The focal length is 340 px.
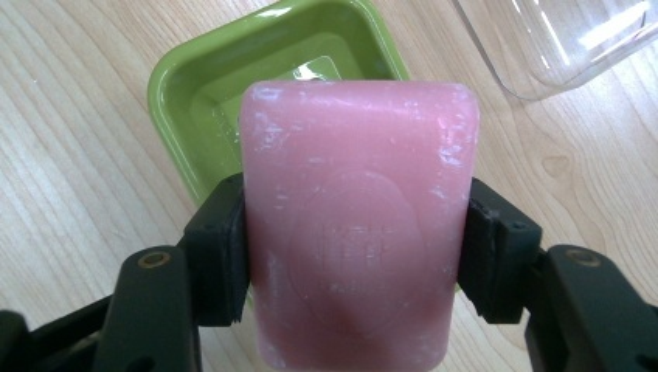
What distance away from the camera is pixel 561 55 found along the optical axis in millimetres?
169

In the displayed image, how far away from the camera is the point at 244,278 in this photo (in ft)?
0.262

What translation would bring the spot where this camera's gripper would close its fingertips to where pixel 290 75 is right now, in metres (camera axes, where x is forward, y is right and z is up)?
(0.025, -0.024, 0.054)

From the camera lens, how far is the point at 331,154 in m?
0.070

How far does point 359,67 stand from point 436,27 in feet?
0.193

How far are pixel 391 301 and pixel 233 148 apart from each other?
89mm

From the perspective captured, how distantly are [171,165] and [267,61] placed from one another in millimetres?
62

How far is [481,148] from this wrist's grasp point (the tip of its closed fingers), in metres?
0.092

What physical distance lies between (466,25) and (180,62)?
13.4cm

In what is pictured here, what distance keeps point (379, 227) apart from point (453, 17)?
0.449ft

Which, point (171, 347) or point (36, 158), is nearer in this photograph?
point (171, 347)

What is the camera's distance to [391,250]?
0.248ft

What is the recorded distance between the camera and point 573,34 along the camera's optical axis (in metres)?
0.169

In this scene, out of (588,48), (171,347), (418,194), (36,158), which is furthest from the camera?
(588,48)

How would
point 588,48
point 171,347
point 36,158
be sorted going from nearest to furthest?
point 171,347, point 36,158, point 588,48

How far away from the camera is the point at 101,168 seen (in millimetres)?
145

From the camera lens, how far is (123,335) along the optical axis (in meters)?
0.050

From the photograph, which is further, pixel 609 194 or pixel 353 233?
pixel 609 194

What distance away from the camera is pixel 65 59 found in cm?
14.3

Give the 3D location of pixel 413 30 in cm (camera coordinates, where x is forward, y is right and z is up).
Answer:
(16.3, 4.2, 7.6)

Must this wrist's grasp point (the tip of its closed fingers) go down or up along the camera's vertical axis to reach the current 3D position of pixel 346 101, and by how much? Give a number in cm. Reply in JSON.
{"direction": "up", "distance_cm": 2.6}

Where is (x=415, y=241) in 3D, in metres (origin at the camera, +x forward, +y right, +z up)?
(0.076, 0.020, -0.012)

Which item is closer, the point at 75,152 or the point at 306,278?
the point at 306,278

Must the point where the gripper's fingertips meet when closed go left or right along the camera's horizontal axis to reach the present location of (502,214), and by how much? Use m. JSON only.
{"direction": "right", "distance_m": 0.031}

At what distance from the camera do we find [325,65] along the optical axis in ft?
0.449

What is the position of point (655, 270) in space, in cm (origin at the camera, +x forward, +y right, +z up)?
(17.3, 16.9, -4.3)
